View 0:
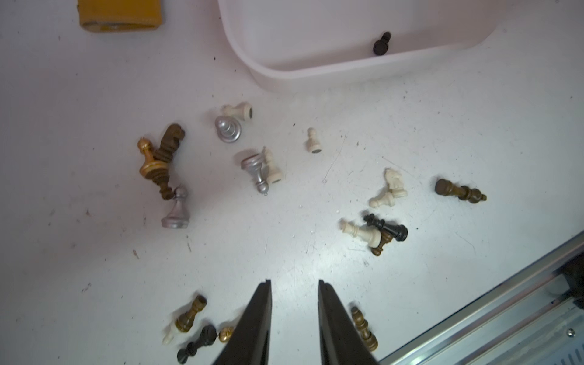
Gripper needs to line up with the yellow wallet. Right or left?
Left.

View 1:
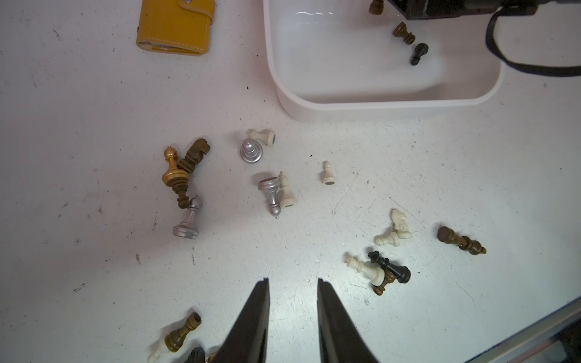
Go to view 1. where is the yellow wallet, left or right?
Left.

